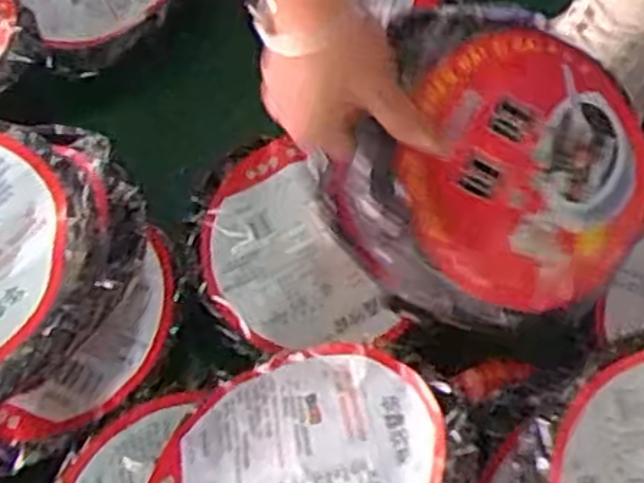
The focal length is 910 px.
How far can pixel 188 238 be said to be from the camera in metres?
0.60

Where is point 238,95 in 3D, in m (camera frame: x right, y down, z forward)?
(-0.065, -0.116, 0.728)

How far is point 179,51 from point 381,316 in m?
0.27

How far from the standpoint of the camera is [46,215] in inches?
19.95

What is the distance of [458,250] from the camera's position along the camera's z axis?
455 mm

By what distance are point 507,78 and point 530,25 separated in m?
0.04

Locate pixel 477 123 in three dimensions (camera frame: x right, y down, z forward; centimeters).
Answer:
(8.1, -6.1, 46.0)

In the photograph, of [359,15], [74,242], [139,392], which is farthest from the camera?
[139,392]

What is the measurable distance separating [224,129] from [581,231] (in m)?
0.34

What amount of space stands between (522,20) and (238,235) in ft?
0.76

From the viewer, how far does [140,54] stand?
2.182ft

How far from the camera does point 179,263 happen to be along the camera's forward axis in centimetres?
58.9

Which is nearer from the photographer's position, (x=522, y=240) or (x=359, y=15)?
(x=359, y=15)

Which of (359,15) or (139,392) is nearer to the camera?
(359,15)

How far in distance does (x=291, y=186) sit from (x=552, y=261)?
0.664 feet

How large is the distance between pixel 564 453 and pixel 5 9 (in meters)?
0.48

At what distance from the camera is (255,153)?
2.004ft

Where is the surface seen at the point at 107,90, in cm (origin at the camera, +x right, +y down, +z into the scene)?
(-14.7, -10.6, 64.9)

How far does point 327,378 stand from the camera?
1.646ft

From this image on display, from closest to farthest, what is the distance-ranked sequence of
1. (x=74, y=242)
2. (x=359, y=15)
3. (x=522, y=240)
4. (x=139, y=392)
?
(x=359, y=15), (x=522, y=240), (x=74, y=242), (x=139, y=392)

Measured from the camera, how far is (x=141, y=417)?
542mm

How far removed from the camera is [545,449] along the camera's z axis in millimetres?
420
